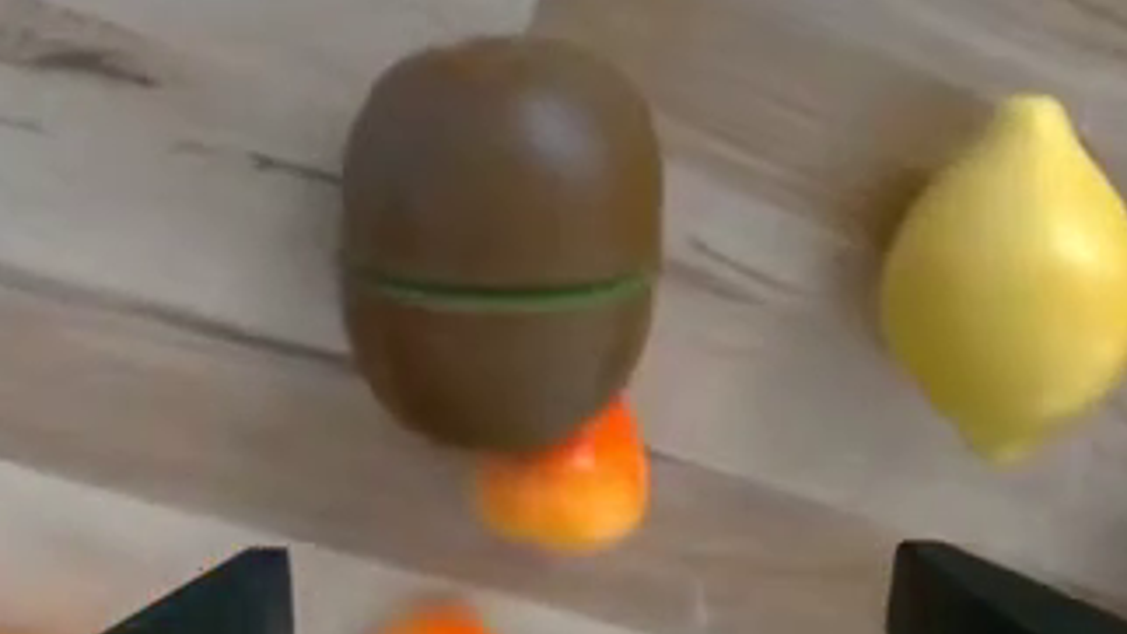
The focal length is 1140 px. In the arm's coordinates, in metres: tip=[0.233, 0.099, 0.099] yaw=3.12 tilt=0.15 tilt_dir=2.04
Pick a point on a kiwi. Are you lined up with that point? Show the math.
Kiwi: pixel (505, 239)
Going straight down, the gripper lands at: (544, 293)
Error right in the picture ≈ -0.006 m
Error up in the picture ≈ 0.008 m
Picture right, in the arm's axes = (cos(yaw), sin(yaw)) = (cos(3.12), sin(3.12)) = (-1.000, 0.022)
Picture up, in the arm's axes = (-sin(yaw), cos(yaw)) = (-0.022, -1.000)
Move = error right * picture right + error up * picture up = -0.006 * (-1.000, 0.022) + 0.008 * (-0.022, -1.000) = (0.006, -0.008) m
New position = tip + move = (0.233, 0.099) + (0.006, -0.008) = (0.239, 0.091) m
Distance to move = sqrt(0.006^2 + (-0.008)^2) = 0.010 m
Lined up (within 0.02 m)? 0.010 < 0.02, so yes
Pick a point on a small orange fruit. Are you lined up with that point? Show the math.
Small orange fruit: pixel (565, 488)
Going straight down, the gripper lands at: (544, 293)
Error right in the picture ≈ 0.006 m
Error up in the picture ≈ -0.045 m
Picture right, in the arm's axes = (cos(yaw), sin(yaw)) = (cos(3.12), sin(3.12)) = (-1.000, 0.022)
Picture up, in the arm's axes = (-sin(yaw), cos(yaw)) = (-0.022, -1.000)
Move = error right * picture right + error up * picture up = 0.006 * (-1.000, 0.022) + (-0.045) * (-0.022, -1.000) = (-0.005, 0.045) m
New position = tip + move = (0.233, 0.099) + (-0.005, 0.045) = (0.228, 0.144) m
Distance to move = sqrt((-0.005)^2 + 0.045^2) = 0.045 m
Lined up (within 0.02 m)? 0.045 >= 0.02, so no
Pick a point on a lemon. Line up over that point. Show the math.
Lemon: pixel (1016, 274)
Going straight down, the gripper lands at: (544, 293)
Error right in the picture ≈ 0.080 m
Error up in the picture ≈ -0.004 m
Picture right, in the arm's axes = (cos(yaw), sin(yaw)) = (cos(3.12), sin(3.12)) = (-1.000, 0.022)
Picture up, in the arm's axes = (-sin(yaw), cos(yaw)) = (-0.022, -1.000)
Move = error right * picture right + error up * picture up = 0.080 * (-1.000, 0.022) + (-0.004) * (-0.022, -1.000) = (-0.080, 0.006) m
New position = tip + move = (0.233, 0.099) + (-0.080, 0.006) = (0.153, 0.105) m
Distance to move = sqrt((-0.080)^2 + 0.006^2) = 0.080 m
Lined up before the move (within 0.02 m)? 0.080 >= 0.02, so no
